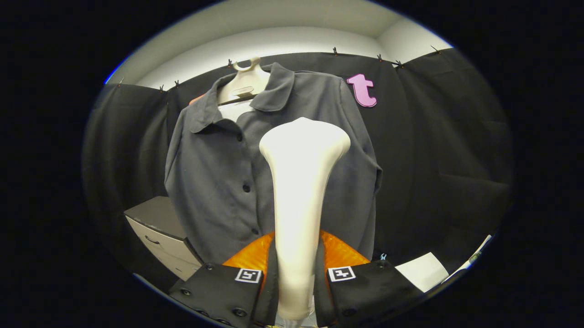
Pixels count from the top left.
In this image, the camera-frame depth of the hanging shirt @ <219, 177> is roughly 0.247m.
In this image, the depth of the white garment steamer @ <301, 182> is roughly 0.117m.
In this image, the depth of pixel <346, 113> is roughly 0.228m.
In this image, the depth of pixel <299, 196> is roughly 0.115m.
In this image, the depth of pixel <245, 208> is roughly 0.238m.
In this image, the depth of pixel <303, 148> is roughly 0.124m.
